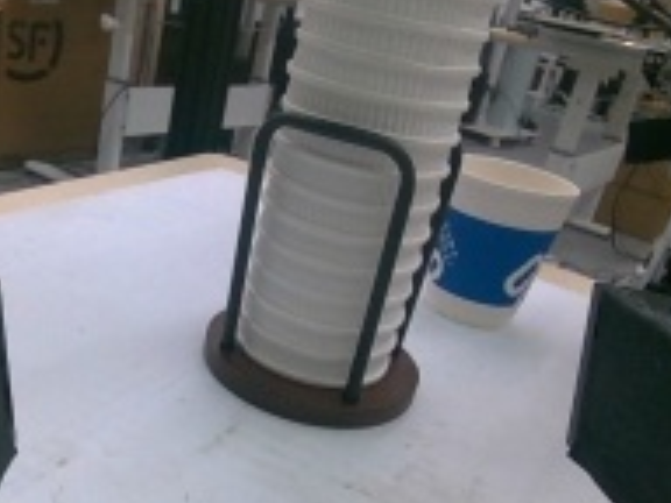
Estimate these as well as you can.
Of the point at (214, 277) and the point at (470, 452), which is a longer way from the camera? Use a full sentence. Ranking the point at (214, 277) and the point at (470, 452) by depth, the farther comes out as the point at (214, 277).
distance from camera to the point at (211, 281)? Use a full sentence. The point at (211, 281) lies at roughly 46.2 centimetres from the camera.
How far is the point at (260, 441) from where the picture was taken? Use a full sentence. The point at (260, 441) is at a depth of 31.3 centimetres.
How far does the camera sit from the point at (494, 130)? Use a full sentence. The range from the camera to the point at (494, 130) is 449.3 centimetres.
